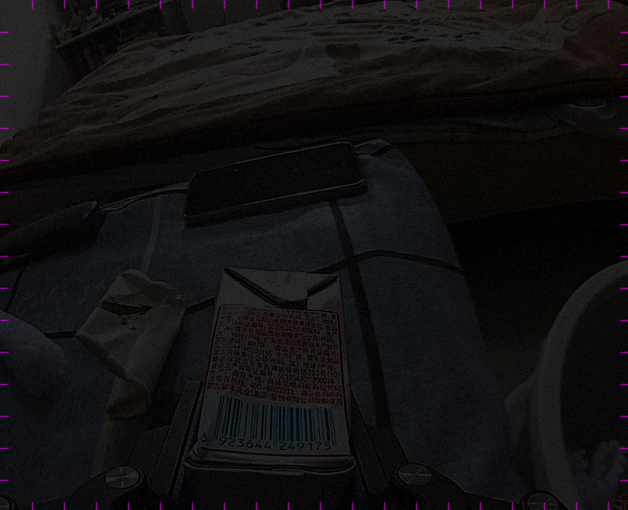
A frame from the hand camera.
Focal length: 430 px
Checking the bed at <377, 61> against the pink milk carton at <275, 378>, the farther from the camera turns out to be the bed.
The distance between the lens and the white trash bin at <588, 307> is 218 millimeters.
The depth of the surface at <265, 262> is 298 millimeters.
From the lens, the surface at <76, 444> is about 208 millimeters away.
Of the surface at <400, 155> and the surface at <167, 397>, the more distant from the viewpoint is the surface at <400, 155>.
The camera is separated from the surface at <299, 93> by 701 millimeters.
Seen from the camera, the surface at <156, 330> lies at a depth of 232 millimeters.
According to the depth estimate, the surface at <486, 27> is 1066 millimeters from the camera.
